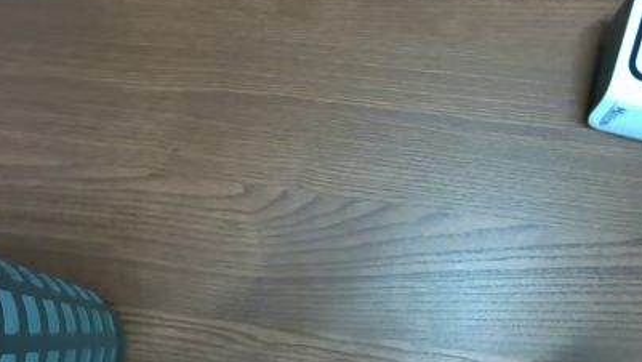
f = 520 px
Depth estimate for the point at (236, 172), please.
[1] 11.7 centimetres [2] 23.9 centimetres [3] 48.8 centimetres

3

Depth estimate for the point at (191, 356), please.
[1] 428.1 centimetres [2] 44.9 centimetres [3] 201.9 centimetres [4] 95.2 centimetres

2

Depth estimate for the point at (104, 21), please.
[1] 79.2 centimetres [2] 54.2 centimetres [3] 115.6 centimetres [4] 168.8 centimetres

2

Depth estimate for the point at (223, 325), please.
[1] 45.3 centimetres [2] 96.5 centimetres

1

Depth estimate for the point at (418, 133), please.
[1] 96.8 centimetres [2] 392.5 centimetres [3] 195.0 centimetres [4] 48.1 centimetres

4

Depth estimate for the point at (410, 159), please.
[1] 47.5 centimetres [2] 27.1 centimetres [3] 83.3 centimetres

1

